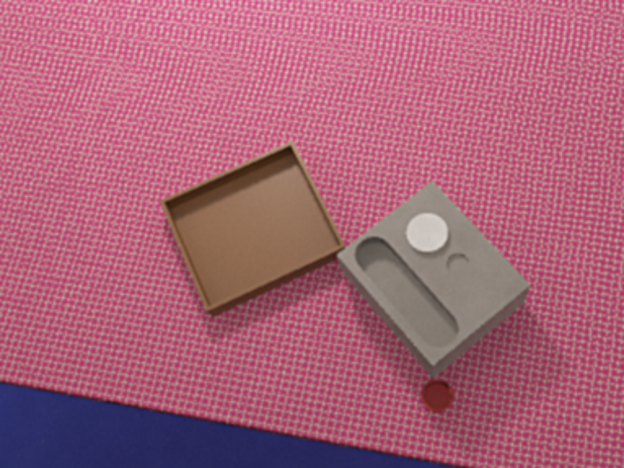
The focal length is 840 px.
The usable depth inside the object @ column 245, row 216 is 0.026 metres.
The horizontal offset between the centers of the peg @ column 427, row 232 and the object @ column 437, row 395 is 0.207 metres.
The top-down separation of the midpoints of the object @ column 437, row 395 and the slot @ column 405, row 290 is 0.134 metres.
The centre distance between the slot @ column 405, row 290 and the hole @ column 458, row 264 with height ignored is 0.078 metres.
